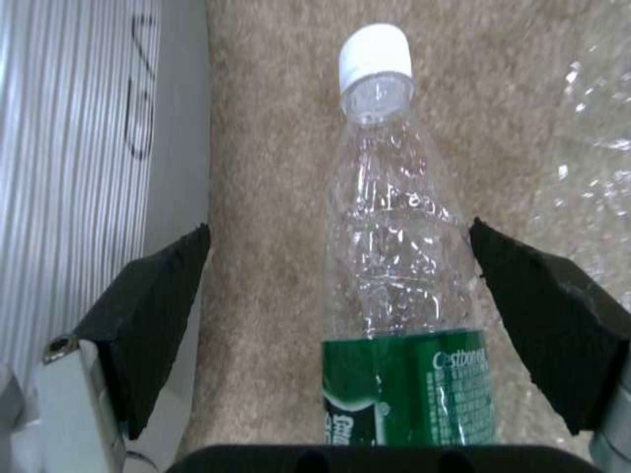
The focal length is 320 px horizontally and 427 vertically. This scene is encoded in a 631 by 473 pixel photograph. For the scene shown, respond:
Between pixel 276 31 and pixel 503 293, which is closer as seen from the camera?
pixel 503 293

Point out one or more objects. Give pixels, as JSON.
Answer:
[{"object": "bottle", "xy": [401, 262]}]

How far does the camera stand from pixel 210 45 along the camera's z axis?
8.48 inches

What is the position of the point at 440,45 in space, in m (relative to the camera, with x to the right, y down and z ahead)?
(0.065, -0.073, 0.165)

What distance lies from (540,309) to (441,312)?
0.032m

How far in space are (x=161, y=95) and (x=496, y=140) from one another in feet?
0.505

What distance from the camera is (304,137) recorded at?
186 mm

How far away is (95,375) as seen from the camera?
0.230 feet

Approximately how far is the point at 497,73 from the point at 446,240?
0.077 meters

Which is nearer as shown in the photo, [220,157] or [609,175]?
[609,175]

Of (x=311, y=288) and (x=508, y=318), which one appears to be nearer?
(x=508, y=318)

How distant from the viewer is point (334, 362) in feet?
0.389

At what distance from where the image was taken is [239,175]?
19.9 centimetres

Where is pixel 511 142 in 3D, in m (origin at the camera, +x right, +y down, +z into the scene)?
(0.093, -0.033, 0.150)

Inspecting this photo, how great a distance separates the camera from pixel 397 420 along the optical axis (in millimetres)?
104

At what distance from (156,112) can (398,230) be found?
0.107 meters

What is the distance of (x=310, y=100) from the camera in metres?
0.187

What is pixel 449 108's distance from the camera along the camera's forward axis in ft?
0.528
